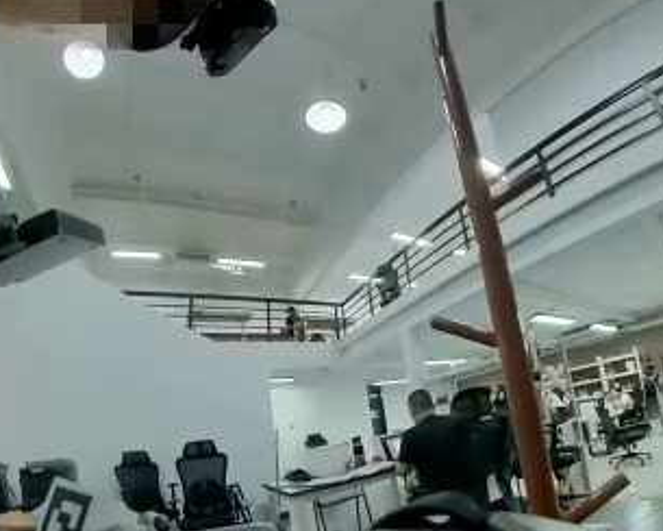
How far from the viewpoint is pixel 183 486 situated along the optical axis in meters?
3.02

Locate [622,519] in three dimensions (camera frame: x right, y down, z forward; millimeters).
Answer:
(2102, 1942, 1327)

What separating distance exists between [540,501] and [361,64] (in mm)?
5849

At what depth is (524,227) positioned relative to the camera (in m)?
3.10

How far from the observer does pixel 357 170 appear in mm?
6586

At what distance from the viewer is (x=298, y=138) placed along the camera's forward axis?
617.1 centimetres

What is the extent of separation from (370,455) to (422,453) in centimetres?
87.6

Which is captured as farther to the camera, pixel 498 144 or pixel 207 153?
pixel 207 153

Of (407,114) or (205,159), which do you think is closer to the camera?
(407,114)

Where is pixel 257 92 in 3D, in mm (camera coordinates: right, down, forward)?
(-1298, -2736, 5561)

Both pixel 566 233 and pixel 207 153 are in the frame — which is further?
pixel 207 153

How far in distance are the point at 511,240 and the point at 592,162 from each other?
119.5 centimetres

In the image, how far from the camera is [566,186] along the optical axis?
2.88 m

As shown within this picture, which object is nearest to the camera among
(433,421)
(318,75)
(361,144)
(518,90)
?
(433,421)

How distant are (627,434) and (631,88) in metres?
4.98

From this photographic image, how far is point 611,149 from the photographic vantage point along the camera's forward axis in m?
2.46

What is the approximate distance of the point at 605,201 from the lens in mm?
2312

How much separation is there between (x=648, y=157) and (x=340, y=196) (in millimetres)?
5735

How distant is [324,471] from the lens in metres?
2.14

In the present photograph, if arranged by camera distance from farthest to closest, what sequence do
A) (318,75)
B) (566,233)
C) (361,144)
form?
(361,144), (318,75), (566,233)

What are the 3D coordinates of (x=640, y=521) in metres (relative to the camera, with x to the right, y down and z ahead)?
(2.169, 1.897, 1.198)

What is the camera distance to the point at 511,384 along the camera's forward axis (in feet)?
0.96

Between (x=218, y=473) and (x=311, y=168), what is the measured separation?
5.24 m
